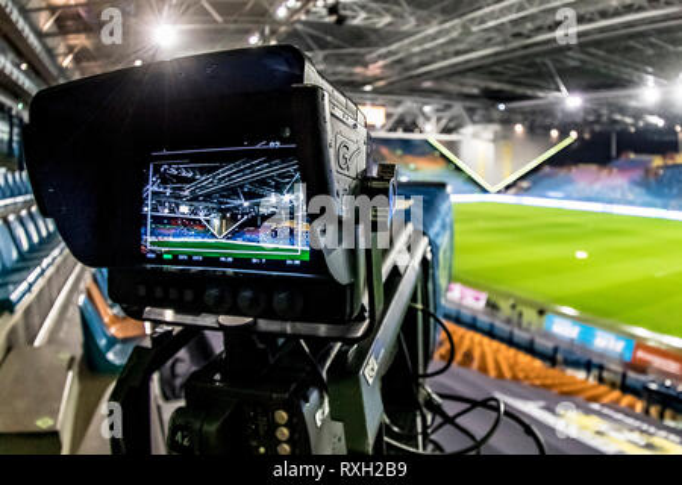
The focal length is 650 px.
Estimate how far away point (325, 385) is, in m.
0.572
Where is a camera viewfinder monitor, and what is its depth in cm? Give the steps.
Position in the image: (205, 185)
Edge pixels: (26, 137), (356, 255)
Span in the image = sqrt((356 - 26)**2 + (255 - 137)**2) = 350 px
Physical span ~ 30.0 cm
Distance = focal length * physical span / span in the image = 650 * 30.0 / 350 = 55.7 cm
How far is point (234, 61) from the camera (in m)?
0.493
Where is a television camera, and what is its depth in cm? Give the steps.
Position in the image: (247, 249)
Edge pixels: (102, 76), (414, 446)
Span in the image = sqrt((414 - 102)**2 + (446 - 76)**2) = 484 px
Physical span ~ 42.2 cm
Distance = focal length * physical span / span in the image = 650 * 42.2 / 484 = 56.7 cm
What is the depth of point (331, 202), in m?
0.477
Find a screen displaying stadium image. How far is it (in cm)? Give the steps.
Position in the image: (225, 208)
Edge pixels: (143, 209), (303, 206)
Span in the image = sqrt((303 - 143)**2 + (209 - 206)**2) = 160 px
Physical span ~ 13.7 cm
Distance = focal length * physical span / span in the image = 650 * 13.7 / 160 = 55.7 cm
